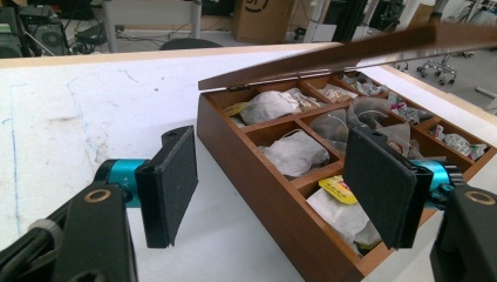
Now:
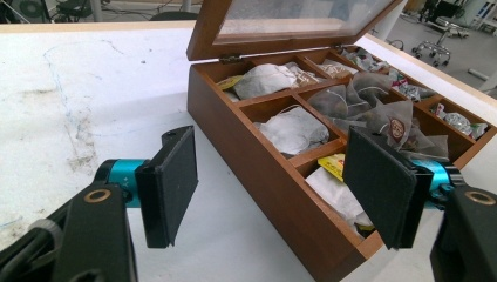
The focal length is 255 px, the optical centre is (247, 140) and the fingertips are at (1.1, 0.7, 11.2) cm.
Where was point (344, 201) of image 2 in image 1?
[343, 221]
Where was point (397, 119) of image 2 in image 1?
[395, 142]
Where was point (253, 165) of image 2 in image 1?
[258, 186]
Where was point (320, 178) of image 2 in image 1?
[321, 198]
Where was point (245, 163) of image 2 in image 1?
[250, 185]
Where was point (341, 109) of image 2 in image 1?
[342, 133]
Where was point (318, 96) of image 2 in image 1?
[319, 121]
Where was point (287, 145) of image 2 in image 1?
[289, 167]
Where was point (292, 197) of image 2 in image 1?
[294, 217]
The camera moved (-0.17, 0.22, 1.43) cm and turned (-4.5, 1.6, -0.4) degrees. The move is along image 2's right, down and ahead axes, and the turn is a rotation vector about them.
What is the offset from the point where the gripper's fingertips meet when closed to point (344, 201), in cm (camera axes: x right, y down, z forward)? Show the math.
Match in image 1: (343, 221)
Lens distortion: small
Corrected for the turn = (343, 221) rotated by (4.5, -1.6, 0.4) degrees = (333, 199)
Disparity in x = 333 − 344 = -11 px
Pixels from centre = 333 − 247 = 86 px
Depth = (focal length × move right − pixels from centre × move ahead) / disparity = (255 × (-0.17) − 86 × 1.43) / (-11) = (-43.35 − 122.98) / (-11) = -166.33 / (-11) = 15.1 cm
Right of the camera = (x − centre x) × depth / focal length = (344 − 247) × 15.1 / 255 = 5.7 cm
Down from the camera = (y − centre y) × depth / focal length = (201 − 140) × 15.1 / 255 = 3.6 cm
From the fingertips = (right, down, depth) − fingertips = (5.7, 3.6, 15.1) − (1.1, 0.7, 11.2) = (4.6, 2.9, 3.9) cm
Between the fingers? no
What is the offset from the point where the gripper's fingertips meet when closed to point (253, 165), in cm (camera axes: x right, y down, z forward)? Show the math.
Match in image 1: (258, 186)
Lens distortion: small
Corrected for the turn = (258, 186) rotated by (4.5, -1.6, 0.4) degrees = (251, 166)
Disparity in x = 251 − 253 = -2 px, too small to triangulate
Estimated depth ≈ 17.9 cm
Right of the camera = (x − centre x) × depth / focal length = (253 − 247) × 17.9 / 255 = 0.4 cm
Down from the camera = (y − centre y) × depth / focal length = (165 − 140) × 17.9 / 255 = 1.8 cm
From the fingertips = (right, down, depth) − fingertips = (0.4, 1.8, 17.9) − (1.1, 0.7, 11.2) = (-0.7, 1.1, 6.7) cm
Between the fingers? no
